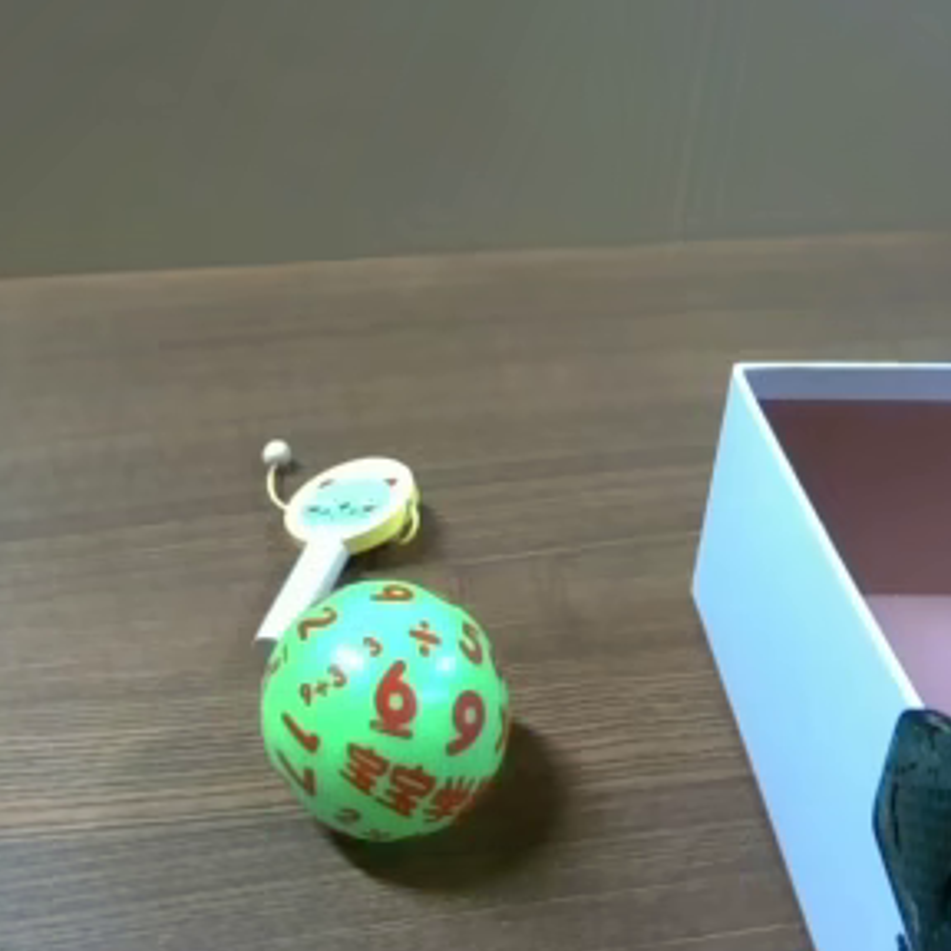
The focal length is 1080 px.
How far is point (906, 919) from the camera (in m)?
0.091
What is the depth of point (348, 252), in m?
0.634
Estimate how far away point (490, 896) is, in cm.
27.4
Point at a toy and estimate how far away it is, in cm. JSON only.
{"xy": [381, 691], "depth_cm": 25.7}
